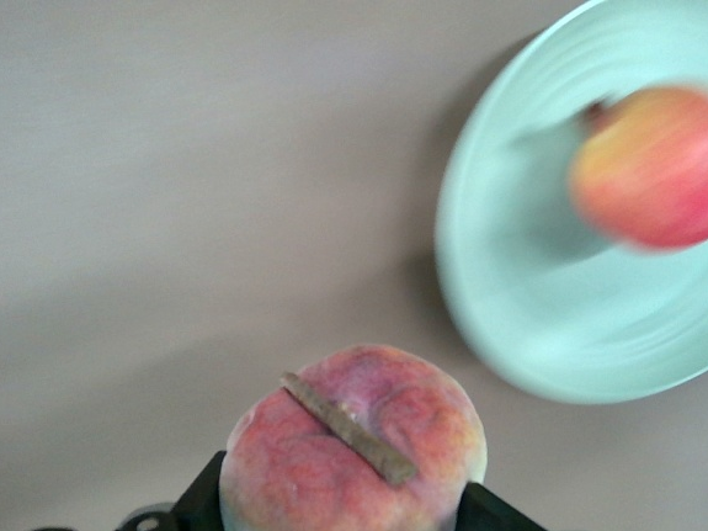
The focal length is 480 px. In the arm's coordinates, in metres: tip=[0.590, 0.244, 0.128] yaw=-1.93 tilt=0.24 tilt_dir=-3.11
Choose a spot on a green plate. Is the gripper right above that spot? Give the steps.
Green plate: at (535, 309)
Going straight down, the gripper lands at: (348, 325)
Error right in the picture ≈ 0.111 m
Error up in the picture ≈ 0.009 m
Picture right, in the arm's axes = (cos(yaw), sin(yaw)) = (cos(-1.93), sin(-1.93)) = (-0.352, -0.936)
Picture up, in the arm's axes = (-sin(yaw), cos(yaw)) = (0.936, -0.352)
Move = error right · picture right + error up · picture up = 0.111 · (-0.352, -0.936) + 0.009 · (0.936, -0.352) = (-0.031, -0.107) m
Target = tip + move = (0.590, 0.244) + (-0.031, -0.107) = (0.559, 0.137) m
Distance to move = √((-0.031)² + (-0.107)²) = 0.111 m
Lined up (within 0.02 m)? 0.111 ≥ 0.02, so no
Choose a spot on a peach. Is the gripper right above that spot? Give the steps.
Peach: at (352, 468)
Going straight down, the gripper lands at: (348, 325)
Error right in the picture ≈ -0.002 m
Error up in the picture ≈ 0.037 m (measured parallel to the ground, though from here the point appears below the landing spot)
Picture right, in the arm's axes = (cos(yaw), sin(yaw)) = (cos(-1.93), sin(-1.93)) = (-0.352, -0.936)
Picture up, in the arm's axes = (-sin(yaw), cos(yaw)) = (0.936, -0.352)
Move = error right · picture right + error up · picture up = -0.002 · (-0.352, -0.936) + 0.037 · (0.936, -0.352) = (0.035, -0.011) m
Target = tip + move = (0.590, 0.244) + (0.035, -0.011) = (0.625, 0.233) m
Distance to move = √(0.035² + (-0.011)²) = 0.037 m
Lined up (within 0.02 m)? 0.037 ≥ 0.02, so no
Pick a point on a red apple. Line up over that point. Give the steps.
Red apple: at (663, 168)
Going straight down, the gripper lands at: (348, 325)
Error right in the picture ≈ 0.143 m
Error up in the picture ≈ 0.094 m
Picture right, in the arm's axes = (cos(yaw), sin(yaw)) = (cos(-1.93), sin(-1.93)) = (-0.352, -0.936)
Picture up, in the arm's axes = (-sin(yaw), cos(yaw)) = (0.936, -0.352)
Move = error right · picture right + error up · picture up = 0.143 · (-0.352, -0.936) + 0.094 · (0.936, -0.352) = (0.038, -0.167) m
Target = tip + move = (0.590, 0.244) + (0.038, -0.167) = (0.628, 0.077) m
Distance to move = √(0.038² + (-0.167)²) = 0.171 m
Lined up already (within 0.02 m)? 0.171 ≥ 0.02, so no
